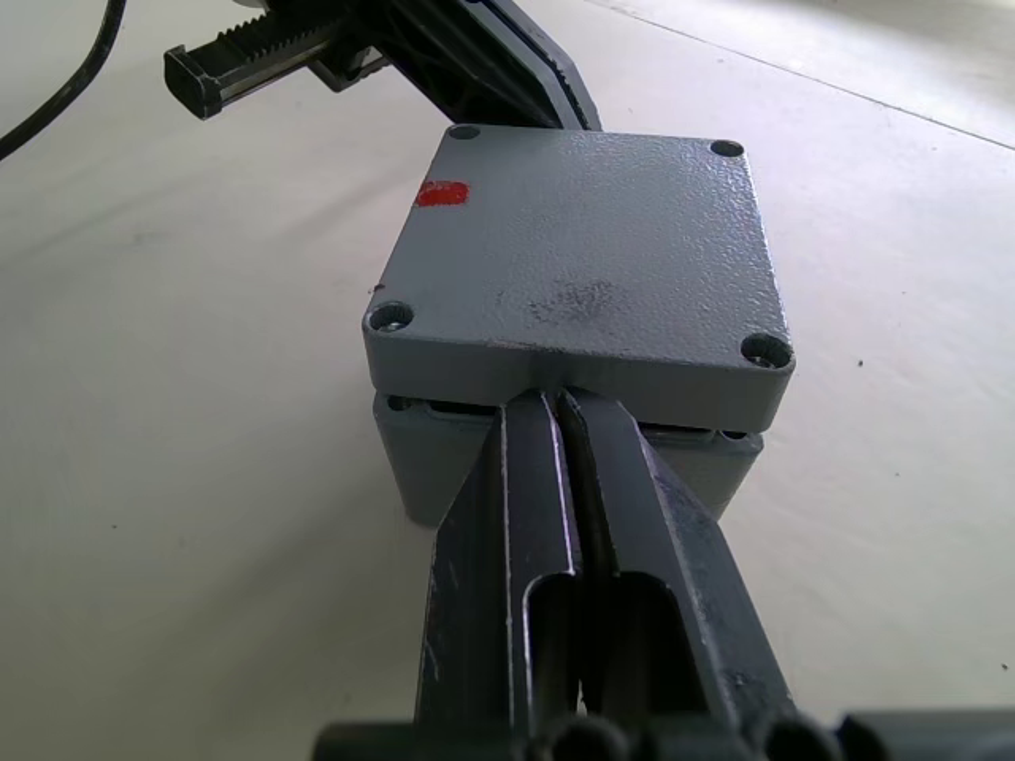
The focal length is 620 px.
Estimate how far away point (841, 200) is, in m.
0.23
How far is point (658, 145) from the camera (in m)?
0.14
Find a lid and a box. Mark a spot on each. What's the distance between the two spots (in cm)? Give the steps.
Lid: pixel (579, 252), depth ≈ 11.1 cm
Box: pixel (416, 462), depth ≈ 11.6 cm
Offset in the image plane ≈ 4.9 cm
Depth offset = 11.6 − 11.1 = 0.5 cm
Distance = √(offset in the image plane² + depth offset²) = √(4.9² + 0.5²) = 4.9 cm
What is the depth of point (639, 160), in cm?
13.2
